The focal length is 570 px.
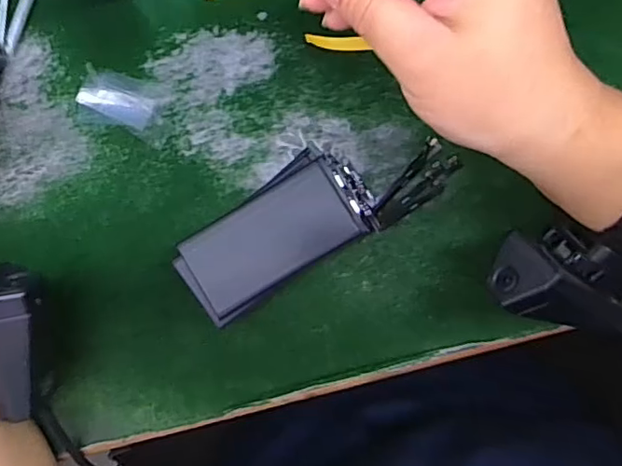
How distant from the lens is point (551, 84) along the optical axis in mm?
197

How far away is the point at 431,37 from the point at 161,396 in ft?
0.759

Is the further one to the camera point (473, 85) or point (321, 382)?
point (321, 382)

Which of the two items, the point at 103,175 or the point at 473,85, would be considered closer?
the point at 473,85

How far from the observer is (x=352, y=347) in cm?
31.1

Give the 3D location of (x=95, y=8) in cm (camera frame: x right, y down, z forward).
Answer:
(-12.2, -12.7, 31.7)

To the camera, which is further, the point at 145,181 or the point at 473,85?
the point at 145,181

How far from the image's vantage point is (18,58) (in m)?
0.316

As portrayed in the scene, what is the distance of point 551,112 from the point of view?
0.654 feet

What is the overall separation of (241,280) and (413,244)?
0.097 metres

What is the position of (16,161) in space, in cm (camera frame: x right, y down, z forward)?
(-16.8, -4.1, 31.6)

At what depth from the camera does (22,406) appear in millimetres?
255

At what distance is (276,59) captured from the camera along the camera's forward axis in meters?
0.316

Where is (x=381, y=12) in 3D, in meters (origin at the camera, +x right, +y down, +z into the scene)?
(0.025, -0.077, 0.200)

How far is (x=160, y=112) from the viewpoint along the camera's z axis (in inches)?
12.43

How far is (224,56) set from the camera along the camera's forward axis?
31.7cm

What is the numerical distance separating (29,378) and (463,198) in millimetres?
235

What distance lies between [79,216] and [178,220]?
2.21 inches

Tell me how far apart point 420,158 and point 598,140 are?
116 millimetres

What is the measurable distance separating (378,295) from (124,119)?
0.565 feet

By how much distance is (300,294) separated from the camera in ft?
1.026
